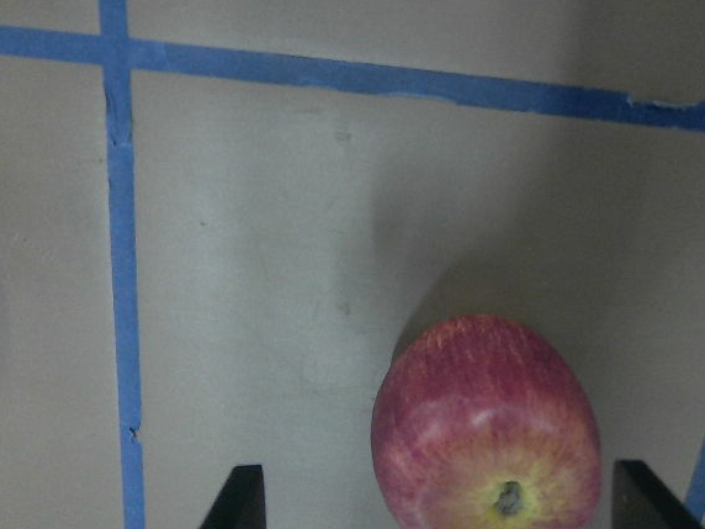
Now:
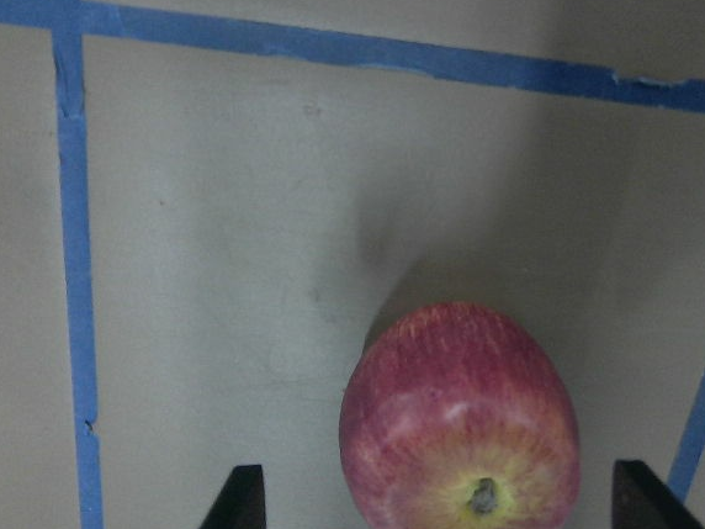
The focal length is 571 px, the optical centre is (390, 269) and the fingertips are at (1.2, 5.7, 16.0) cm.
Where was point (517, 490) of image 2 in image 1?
[541, 492]
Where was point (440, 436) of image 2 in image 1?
[467, 441]
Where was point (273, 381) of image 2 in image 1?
[306, 390]
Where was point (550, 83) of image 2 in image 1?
[567, 107]
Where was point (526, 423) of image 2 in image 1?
[549, 429]
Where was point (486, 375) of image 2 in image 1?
[510, 384]
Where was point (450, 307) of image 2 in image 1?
[474, 320]
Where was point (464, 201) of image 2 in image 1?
[485, 219]
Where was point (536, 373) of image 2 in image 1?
[558, 382]
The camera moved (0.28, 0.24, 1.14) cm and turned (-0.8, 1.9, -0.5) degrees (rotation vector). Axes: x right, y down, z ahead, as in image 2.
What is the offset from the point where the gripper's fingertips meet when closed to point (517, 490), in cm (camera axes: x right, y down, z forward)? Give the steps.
Same point in image 1: (541, 492)
Lens distortion: small
Without the rotation = (541, 492) rotated by (0.8, -1.9, 0.5) degrees = (518, 482)
Parallax in y = 482 − 490 = -8 px, too small to triangulate
Depth by eye ≈ 15.8 cm
Right of the camera = (x − centre x) × depth ÷ focal length = (517 − 390) × 15.8 ÷ 571 = 3.5 cm
Down from the camera = (y − centre y) × depth ÷ focal length = (490 − 269) × 15.8 ÷ 571 = 6.1 cm
From the fingertips = (right, down, depth) − fingertips = (3.5, 6.1, 15.8) − (1.2, 5.7, 16.0) = (2.3, 0.4, -0.2) cm
Is that point where the fingertips would close? maybe
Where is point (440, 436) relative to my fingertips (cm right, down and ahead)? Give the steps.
Same point in image 1: (467, 441)
Lens distortion: small
Without the rotation = (467, 441) rotated by (0.8, -1.9, 0.5) degrees = (446, 432)
Parallax in x = 446 − 440 = 6 px, too small to triangulate
Depth by eye ≈ 15.3 cm
Right of the camera = (x − centre x) × depth ÷ focal length = (440 − 390) × 15.3 ÷ 571 = 1.3 cm
Down from the camera = (y − centre y) × depth ÷ focal length = (436 − 269) × 15.3 ÷ 571 = 4.5 cm
From the fingertips = (right, down, depth) − fingertips = (1.3, 4.5, 15.3) − (1.2, 5.7, 16.0) = (0.1, -1.2, -0.7) cm
Is that point where the fingertips would close? maybe
